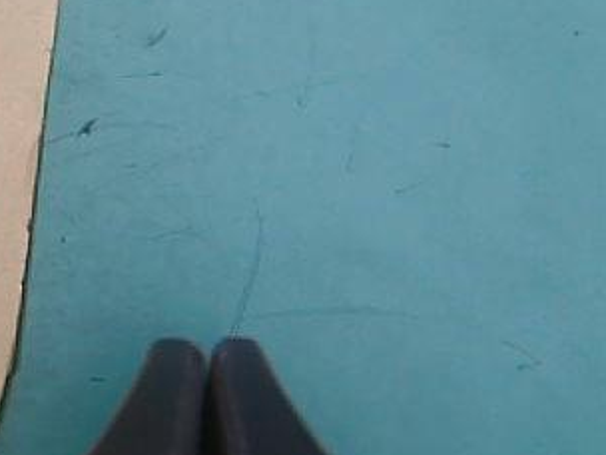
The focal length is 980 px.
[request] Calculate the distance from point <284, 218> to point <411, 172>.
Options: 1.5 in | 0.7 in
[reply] 1.5 in
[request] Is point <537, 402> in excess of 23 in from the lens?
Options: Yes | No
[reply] No
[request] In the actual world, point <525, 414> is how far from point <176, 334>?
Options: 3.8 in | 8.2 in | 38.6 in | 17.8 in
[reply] 3.8 in
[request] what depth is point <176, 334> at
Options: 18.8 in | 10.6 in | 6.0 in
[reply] 10.6 in
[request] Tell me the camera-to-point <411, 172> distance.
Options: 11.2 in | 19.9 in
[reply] 11.2 in
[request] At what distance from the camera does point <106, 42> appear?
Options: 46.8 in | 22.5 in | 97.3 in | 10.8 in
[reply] 10.8 in
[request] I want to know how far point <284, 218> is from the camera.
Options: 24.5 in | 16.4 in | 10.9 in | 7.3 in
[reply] 10.9 in
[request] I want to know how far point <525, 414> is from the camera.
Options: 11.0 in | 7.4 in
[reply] 11.0 in
